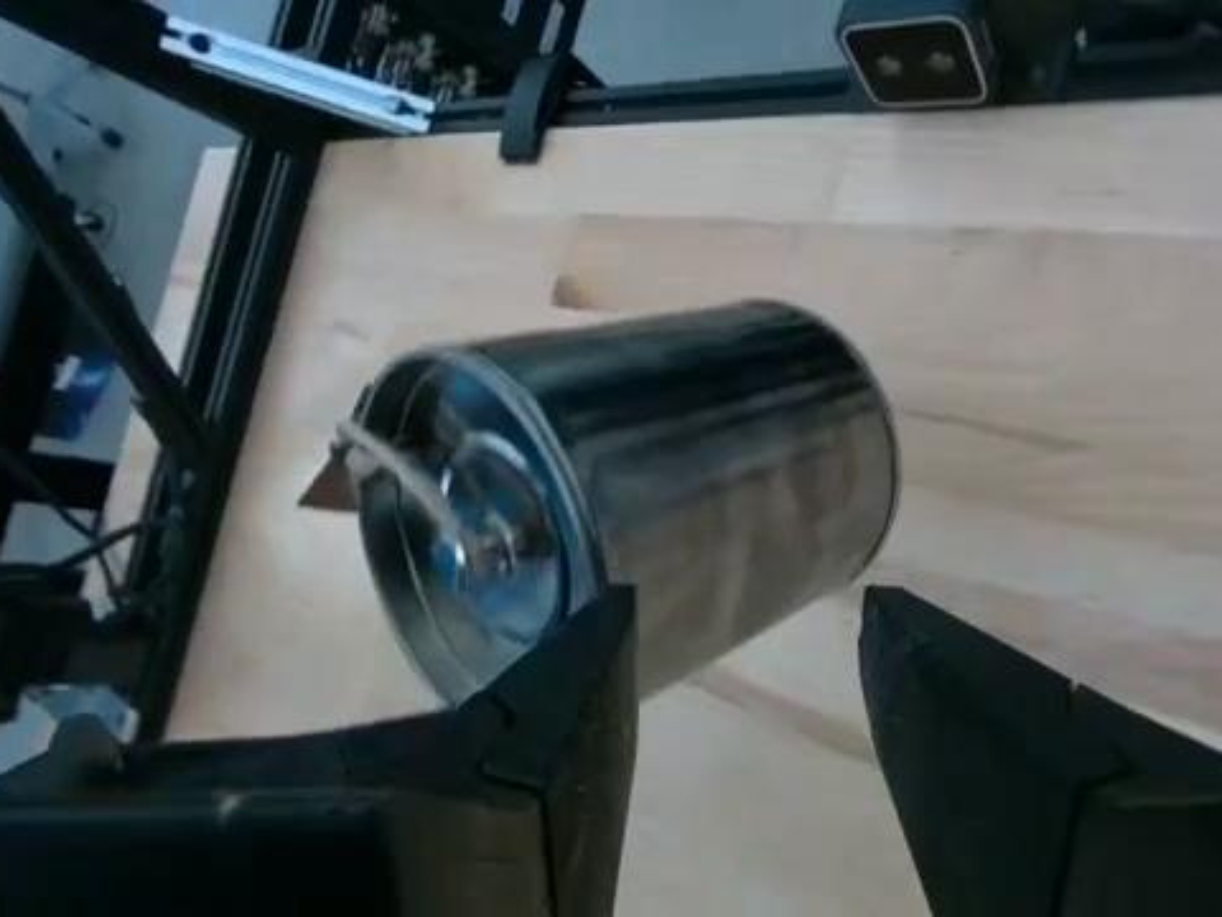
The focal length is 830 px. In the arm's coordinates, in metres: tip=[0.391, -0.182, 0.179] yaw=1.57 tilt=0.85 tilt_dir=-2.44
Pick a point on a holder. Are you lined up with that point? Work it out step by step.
Holder: pixel (637, 513)
Going straight down, the gripper lands at: (1052, 657)
Error right in the image ≈ -0.023 m
Error up in the image ≈ 0.017 m
Image right, in the arm's axes = (cos(yaw), sin(yaw)) = (cos(1.57), sin(1.57)) = (0.001, 1.000)
Image up, in the arm's axes = (-sin(yaw), cos(yaw)) = (-1.000, 0.001)
Move = error right × image right + error up × image up = -0.023 × (0.001, 1.000) + 0.017 × (-1.000, 0.001) = (-0.017, -0.023) m
Target = tip + move = (0.391, -0.182) + (-0.017, -0.023) = (0.374, -0.205) m
Distance to move = √((-0.017)² + (-0.023)²) = 0.029 m
Lined up (within 0.02 m)? 0.029 ≥ 0.02, so no
